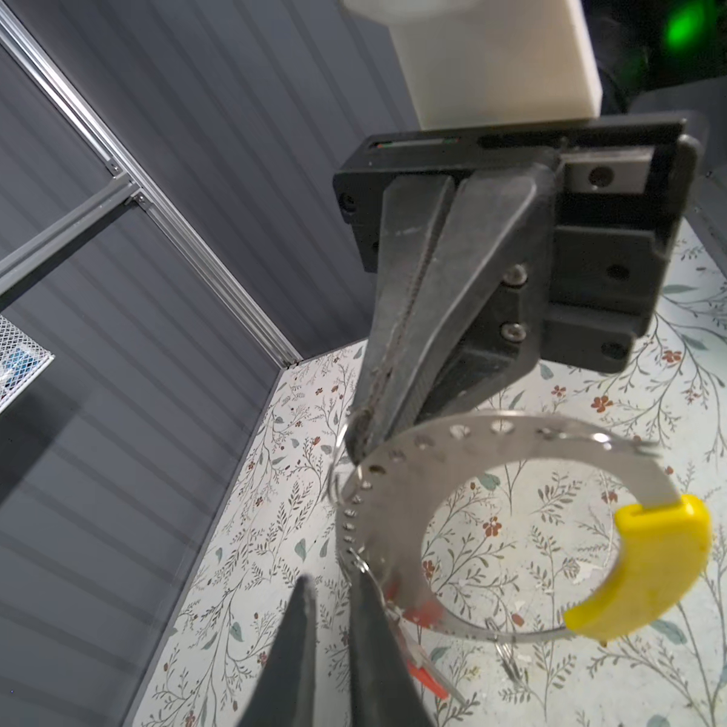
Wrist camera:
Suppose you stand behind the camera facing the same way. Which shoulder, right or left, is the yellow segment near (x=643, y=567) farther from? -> Left
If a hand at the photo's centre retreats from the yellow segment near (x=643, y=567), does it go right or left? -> Left
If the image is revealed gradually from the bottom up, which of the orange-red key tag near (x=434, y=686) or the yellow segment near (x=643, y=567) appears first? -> The orange-red key tag
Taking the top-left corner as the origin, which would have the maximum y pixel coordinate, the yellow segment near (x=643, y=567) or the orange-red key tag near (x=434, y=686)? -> The orange-red key tag
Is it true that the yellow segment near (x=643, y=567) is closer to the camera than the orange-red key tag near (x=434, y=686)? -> Yes
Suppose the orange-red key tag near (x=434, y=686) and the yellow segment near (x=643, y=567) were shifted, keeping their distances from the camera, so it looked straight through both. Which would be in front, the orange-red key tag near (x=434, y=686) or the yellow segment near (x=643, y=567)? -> The yellow segment
